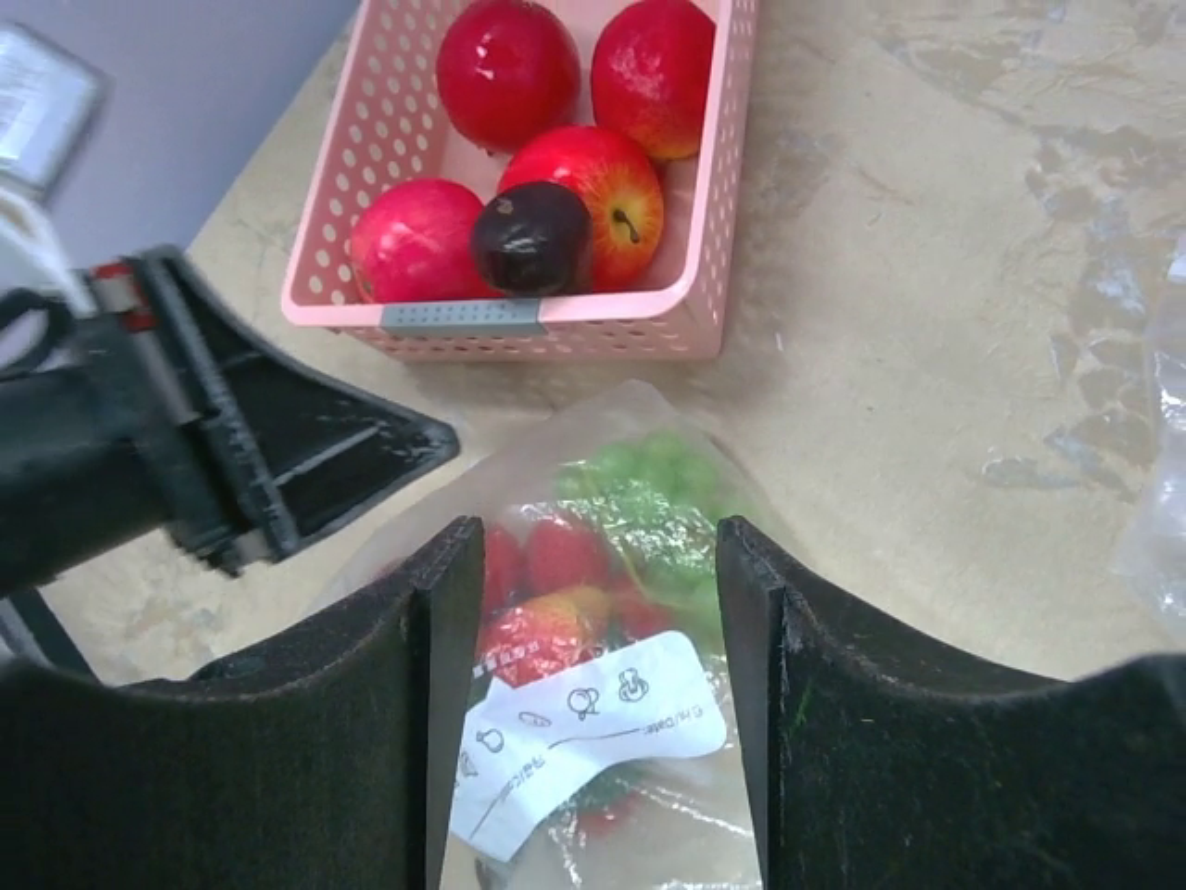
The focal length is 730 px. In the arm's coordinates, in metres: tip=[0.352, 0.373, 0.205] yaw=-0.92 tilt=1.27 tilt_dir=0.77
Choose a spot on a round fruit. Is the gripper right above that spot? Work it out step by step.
Round fruit: at (508, 63)
Where the gripper would land: (760, 632)
Offset right in the picture ≈ -0.086 m
Offset up in the picture ≈ 0.268 m
Picture right, in the arm's axes = (cos(yaw), sin(yaw)) = (cos(-0.92), sin(-0.92)) = (0.606, -0.796)
Picture up, in the arm's axes = (-sin(yaw), cos(yaw)) = (0.796, 0.606)
Move = offset right × picture right + offset up × picture up = -0.086 × (0.606, -0.796) + 0.268 × (0.796, 0.606) = (0.161, 0.231) m
Target = tip + move = (0.352, 0.373) + (0.161, 0.231) = (0.513, 0.604) m
Distance to move = √(0.161² + 0.231²) = 0.282 m
Lined up (within 0.02 m)? 0.282 ≥ 0.02, so no
